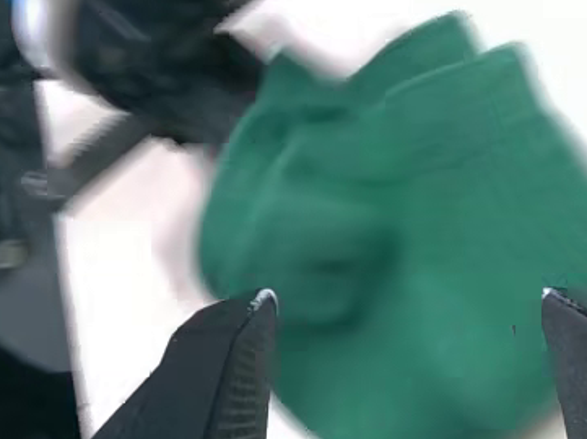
| depth to the green cloth at (408, 249) | 16.1 centimeters |
| pixel (485, 413) to the green cloth at (408, 249) straight line | 4.6 centimeters |
| sensor-to-pixel (485, 413) distance | 13.2 centimeters |
| depth reading for pixel (373, 244) | 16.1 centimeters |
| pixel (291, 275) depth value | 15.8 centimeters |
